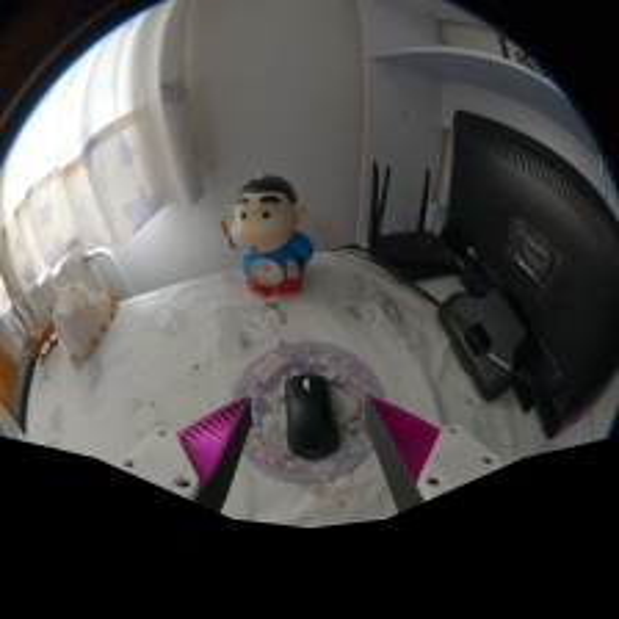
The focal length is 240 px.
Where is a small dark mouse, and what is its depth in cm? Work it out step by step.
Position in the image: (313, 429)
Opposite edges: (289, 418), (334, 415)
Apparent span = sqrt((334 - 289)^2 + (418 - 415)^2) = 45 px
True span ≈ 5.6 cm
Distance = focal length * true span / apparent span = 240 * 5.6 / 45 = 29.9 cm
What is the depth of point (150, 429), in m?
0.28
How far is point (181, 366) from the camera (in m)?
0.37
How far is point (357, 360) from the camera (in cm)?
37.7
